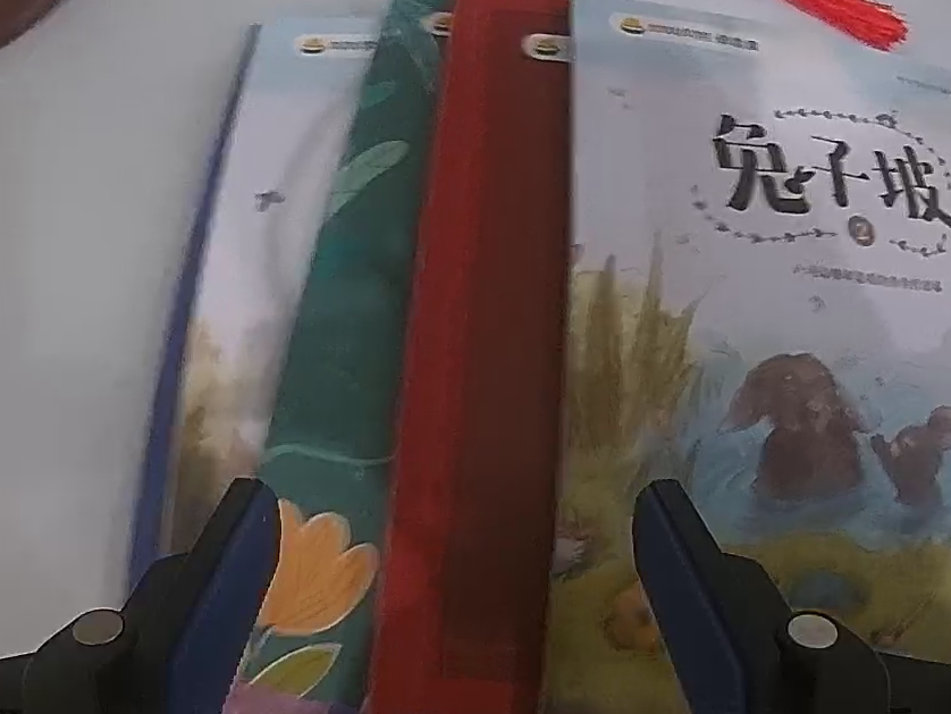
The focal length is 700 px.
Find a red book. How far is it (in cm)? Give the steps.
Position in the image: (472, 509)
Edge pixels: (405, 357), (562, 375)
Span in pixels = √((562 − 405)² + (375 − 357)²) = 158 px
Actual span ≈ 3.8 cm
Depth = focal length × actual span ÷ span in pixels = 700 × 3.8 ÷ 158 = 16.8 cm
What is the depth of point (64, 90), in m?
0.227
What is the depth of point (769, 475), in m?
0.152
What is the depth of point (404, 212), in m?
0.192
